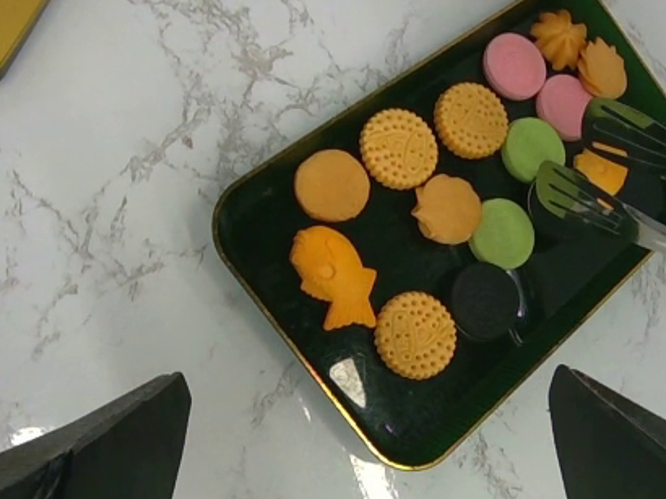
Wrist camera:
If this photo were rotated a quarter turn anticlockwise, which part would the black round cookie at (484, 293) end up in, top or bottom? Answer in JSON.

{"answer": "top"}

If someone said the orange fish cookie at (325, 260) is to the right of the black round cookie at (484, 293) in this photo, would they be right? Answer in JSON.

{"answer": "no"}

